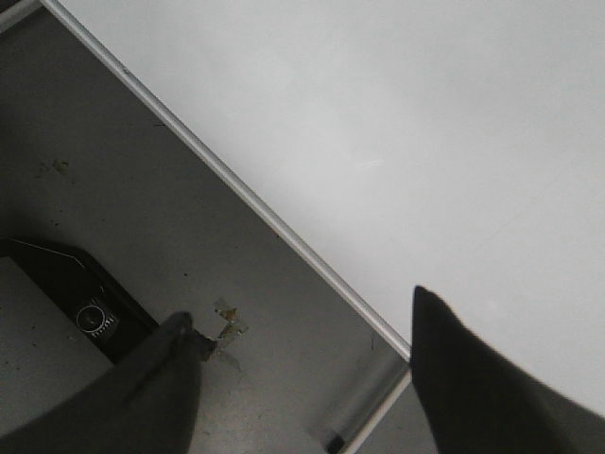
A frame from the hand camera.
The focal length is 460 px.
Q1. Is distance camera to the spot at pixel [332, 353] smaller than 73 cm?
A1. No

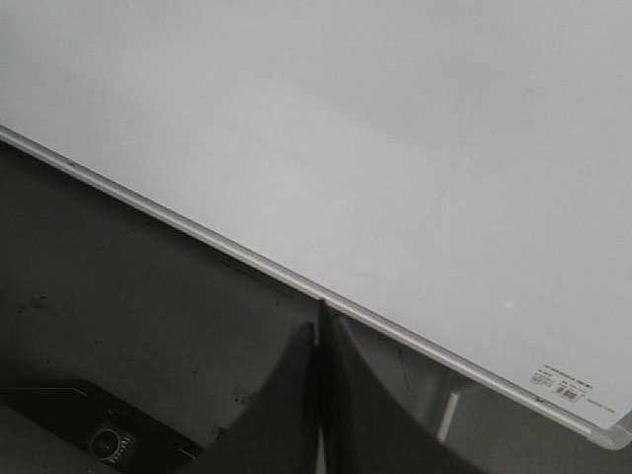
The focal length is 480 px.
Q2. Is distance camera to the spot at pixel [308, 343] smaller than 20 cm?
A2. Yes

